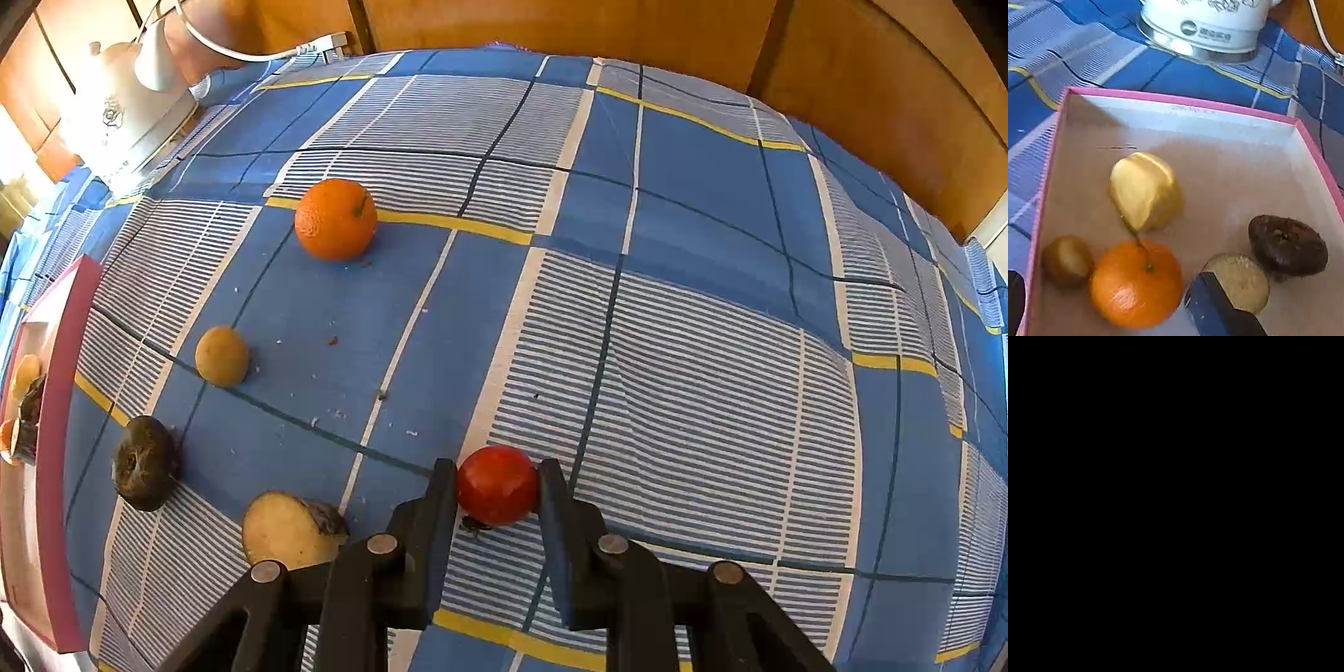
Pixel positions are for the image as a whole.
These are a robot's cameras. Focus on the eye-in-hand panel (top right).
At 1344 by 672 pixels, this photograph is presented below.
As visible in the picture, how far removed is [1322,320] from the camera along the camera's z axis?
0.181 meters

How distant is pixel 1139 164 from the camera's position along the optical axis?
7.78 inches

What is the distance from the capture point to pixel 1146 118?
25.3cm

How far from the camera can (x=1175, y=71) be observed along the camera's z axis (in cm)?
33.6

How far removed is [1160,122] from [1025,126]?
0.328 ft

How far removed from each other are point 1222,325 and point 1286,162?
0.210m

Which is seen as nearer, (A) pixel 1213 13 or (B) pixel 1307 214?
(B) pixel 1307 214

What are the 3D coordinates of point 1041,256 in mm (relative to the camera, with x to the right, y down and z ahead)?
(-61, 41, 147)

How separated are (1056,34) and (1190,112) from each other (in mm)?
189

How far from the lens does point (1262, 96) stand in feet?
1.137

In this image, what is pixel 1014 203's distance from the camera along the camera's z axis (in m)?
0.185

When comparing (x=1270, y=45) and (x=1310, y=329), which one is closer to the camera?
(x=1310, y=329)

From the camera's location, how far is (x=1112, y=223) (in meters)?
0.191

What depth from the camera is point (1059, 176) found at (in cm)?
19.2

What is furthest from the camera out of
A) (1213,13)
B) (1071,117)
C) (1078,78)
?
(1213,13)

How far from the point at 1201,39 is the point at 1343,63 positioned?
264 mm

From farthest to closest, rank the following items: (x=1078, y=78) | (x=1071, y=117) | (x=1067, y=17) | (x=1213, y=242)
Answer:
(x=1067, y=17)
(x=1078, y=78)
(x=1071, y=117)
(x=1213, y=242)

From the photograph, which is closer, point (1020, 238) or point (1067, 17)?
point (1020, 238)

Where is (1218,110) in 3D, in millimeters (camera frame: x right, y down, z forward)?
(33, -42, 258)

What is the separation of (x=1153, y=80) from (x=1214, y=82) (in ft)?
0.213

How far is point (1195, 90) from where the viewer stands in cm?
32.0

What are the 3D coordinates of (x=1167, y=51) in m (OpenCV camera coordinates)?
(-0.006, -0.127, 0.367)

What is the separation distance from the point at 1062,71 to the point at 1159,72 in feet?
0.310
